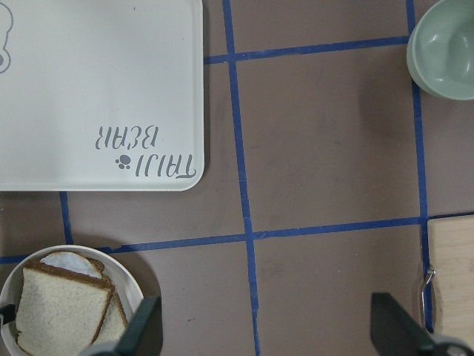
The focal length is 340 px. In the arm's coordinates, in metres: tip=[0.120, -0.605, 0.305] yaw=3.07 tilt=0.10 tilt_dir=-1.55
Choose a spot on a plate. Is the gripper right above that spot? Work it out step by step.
Plate: pixel (130, 294)
Spot straight below the gripper: (250, 218)
Error right in the image ≈ -0.168 m
Error up in the image ≈ -0.103 m
Image right, in the arm's axes = (cos(yaw), sin(yaw)) = (cos(3.07), sin(3.07)) = (-0.997, 0.072)
Image up, in the arm's axes = (-sin(yaw), cos(yaw)) = (-0.072, -0.997)
Move = error right × image right + error up × image up = -0.168 × (-0.997, 0.072) + (-0.103) × (-0.072, -0.997) = (0.175, 0.091) m
Target = tip + move = (0.120, -0.605) + (0.175, 0.091) = (0.295, -0.514) m
Distance to move = √(0.175² + 0.091²) = 0.197 m
Lined up (within 0.02 m)? 0.197 ≥ 0.02, so no
